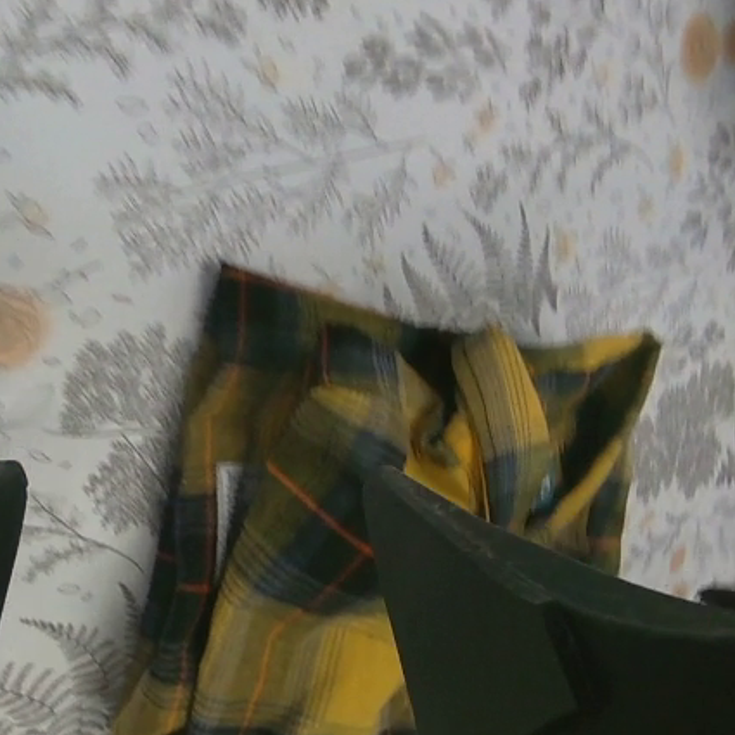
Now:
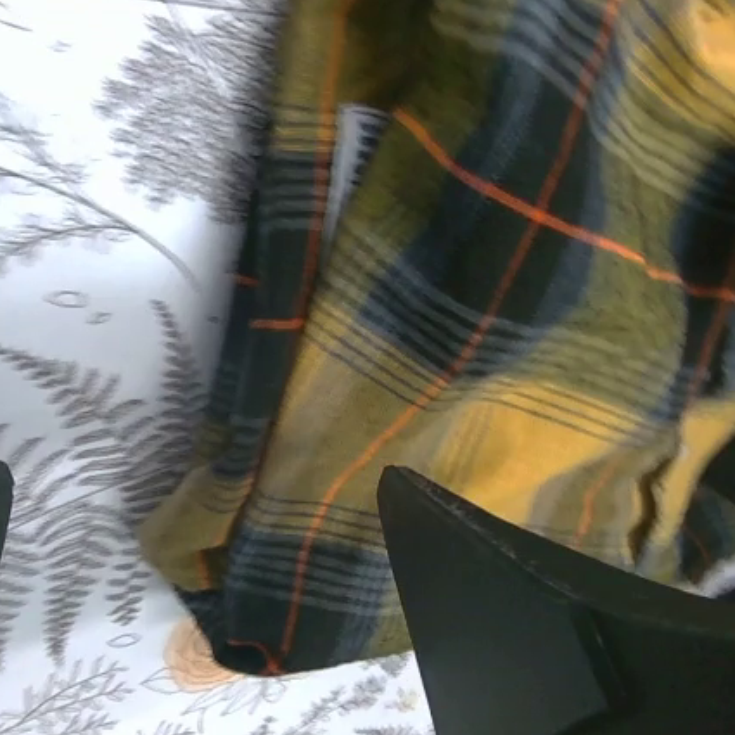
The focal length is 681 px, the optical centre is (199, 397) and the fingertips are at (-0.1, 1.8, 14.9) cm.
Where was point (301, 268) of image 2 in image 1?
[205, 555]
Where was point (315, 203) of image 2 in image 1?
[209, 518]
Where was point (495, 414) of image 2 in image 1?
[346, 636]
